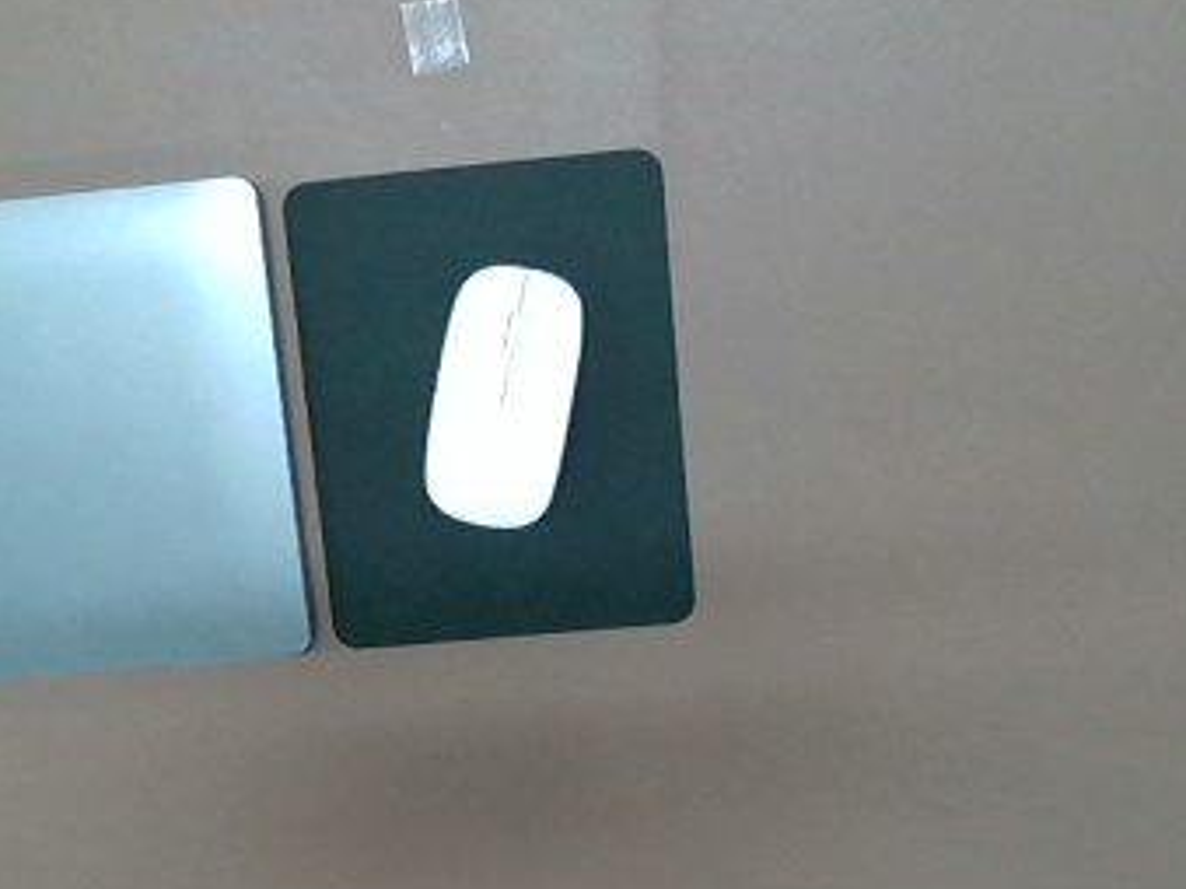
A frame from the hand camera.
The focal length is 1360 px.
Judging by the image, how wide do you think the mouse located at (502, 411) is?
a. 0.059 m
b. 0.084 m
a
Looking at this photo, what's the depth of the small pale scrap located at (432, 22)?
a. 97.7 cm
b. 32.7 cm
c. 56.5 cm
c
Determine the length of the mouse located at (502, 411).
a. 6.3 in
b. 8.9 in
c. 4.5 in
c
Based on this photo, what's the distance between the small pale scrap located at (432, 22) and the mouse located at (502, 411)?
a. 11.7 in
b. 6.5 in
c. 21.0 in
b
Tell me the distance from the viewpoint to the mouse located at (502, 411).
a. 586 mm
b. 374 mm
a
